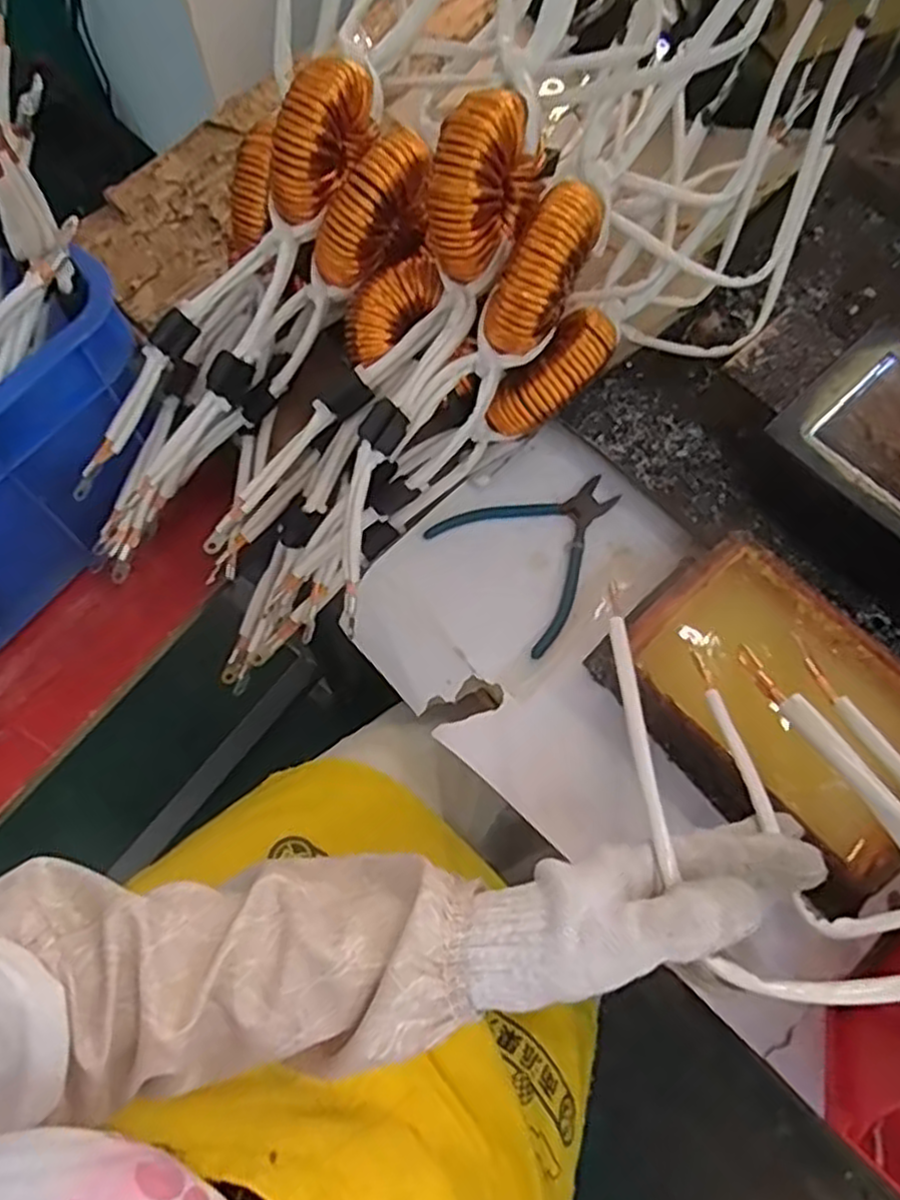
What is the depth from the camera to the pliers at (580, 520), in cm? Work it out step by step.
Edges: (423, 538), (619, 498)
Real size across the line of sight: about 15.1 cm
Size in the image = sqrt((619 - 423)^2 + (538 - 498)^2) = 200 px
Focal length: about 750 px
Distance = focal length * real size / size in the image = 750 * 15.1 / 200 = 56.6 cm
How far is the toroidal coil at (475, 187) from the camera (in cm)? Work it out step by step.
Edges: (503, 88), (463, 285)
Real size across the line of sight: about 13.0 cm
Size in the image = sqrt((503 - 463)^2 + (285 - 88)^2) = 201 px
Distance = focal length * real size / size in the image = 750 * 13.0 / 201 = 48.5 cm
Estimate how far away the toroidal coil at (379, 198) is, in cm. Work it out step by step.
Edges: (409, 128), (343, 291)
Real size across the line of sight: about 12.6 cm
Size in the image = sqrt((409 - 343)^2 + (291 - 128)^2) = 176 px
Distance = focal length * real size / size in the image = 750 * 12.6 / 176 = 53.7 cm
